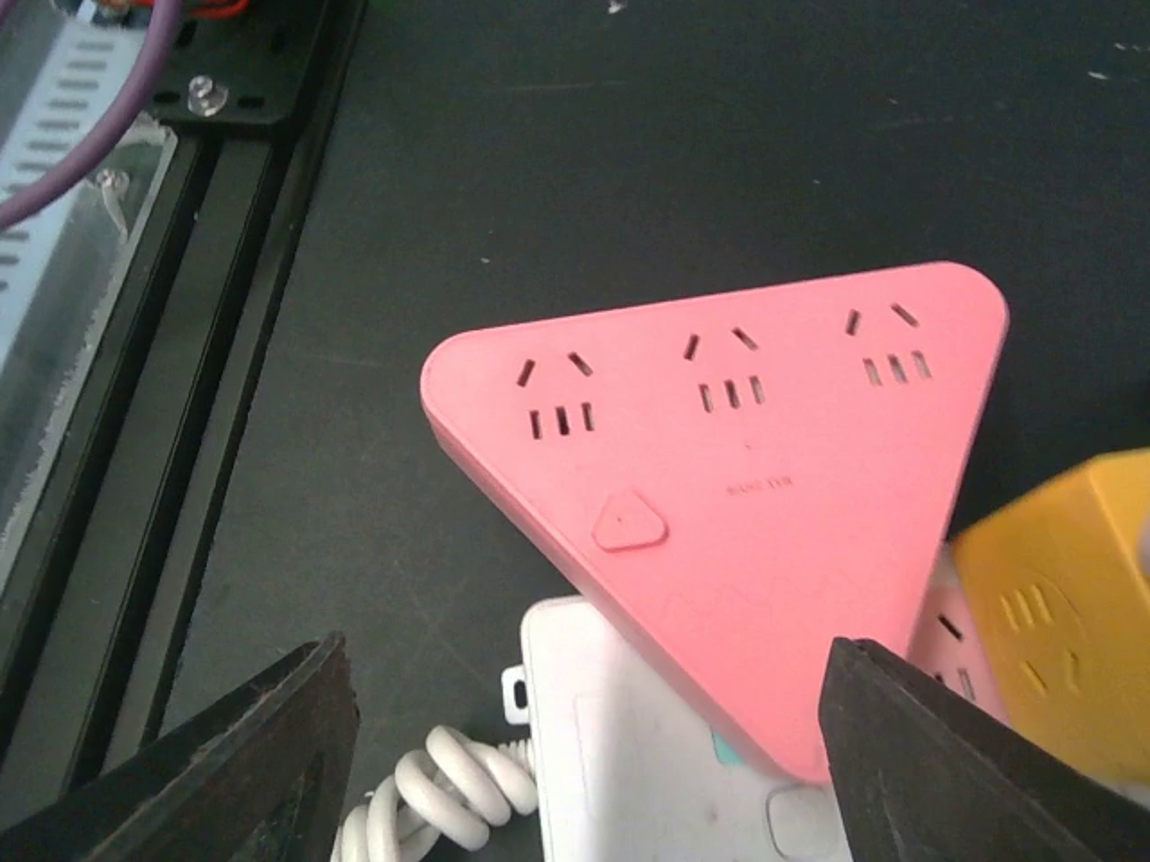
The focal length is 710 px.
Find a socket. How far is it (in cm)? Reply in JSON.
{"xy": [748, 501], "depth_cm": 16.0}
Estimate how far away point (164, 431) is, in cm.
23.7
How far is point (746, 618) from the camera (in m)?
0.151
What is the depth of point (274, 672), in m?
0.079
